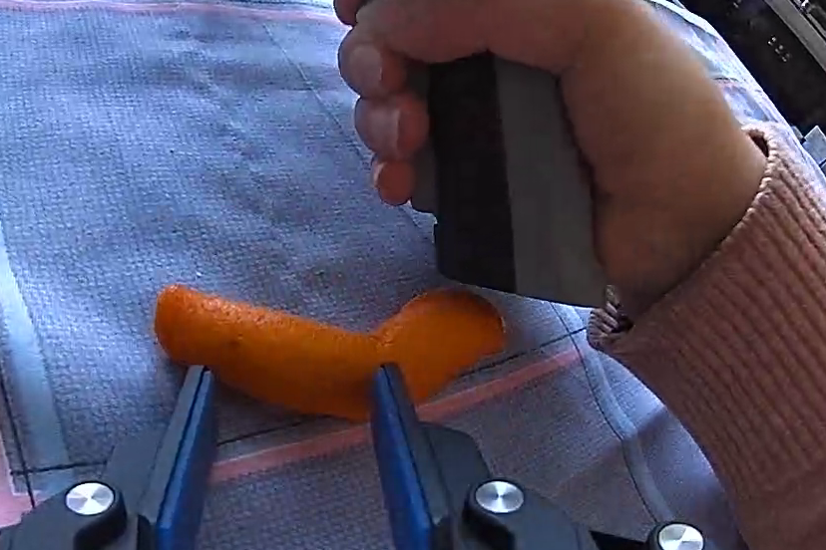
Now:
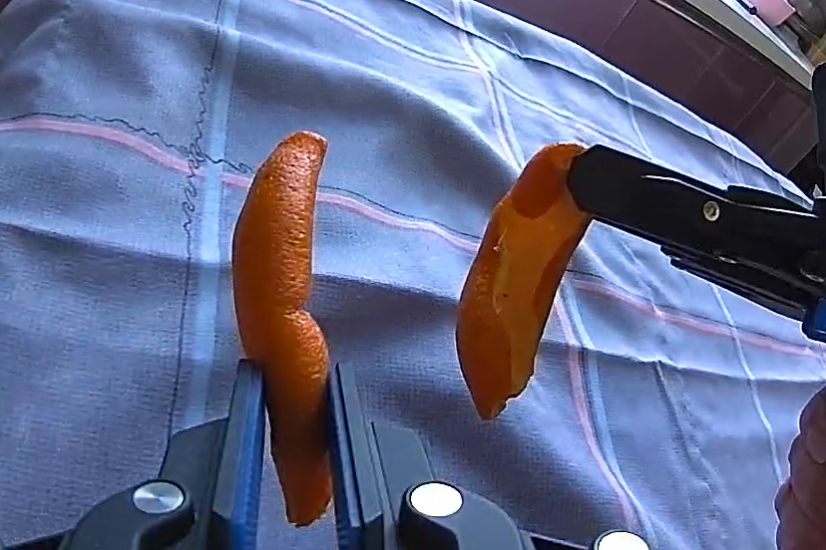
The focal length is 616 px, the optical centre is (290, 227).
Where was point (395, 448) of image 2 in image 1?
moved
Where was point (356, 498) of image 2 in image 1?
on the gripper
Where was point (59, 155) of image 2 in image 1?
out of view
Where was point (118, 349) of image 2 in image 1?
out of view
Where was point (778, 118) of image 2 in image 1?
out of view
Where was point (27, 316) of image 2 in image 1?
out of view
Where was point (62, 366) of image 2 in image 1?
out of view
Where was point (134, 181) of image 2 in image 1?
out of view
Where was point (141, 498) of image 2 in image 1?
on the gripper
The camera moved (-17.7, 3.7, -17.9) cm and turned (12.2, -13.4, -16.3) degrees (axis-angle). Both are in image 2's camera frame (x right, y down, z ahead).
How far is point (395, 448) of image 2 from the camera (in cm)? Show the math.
Match in image 1: it moved, so can't triangulate
Depth by eye ≈ 9.4 cm
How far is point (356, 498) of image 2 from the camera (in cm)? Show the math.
Match in image 1: it moves with the camera, so can't triangulate
Depth by eye ≈ 8.2 cm
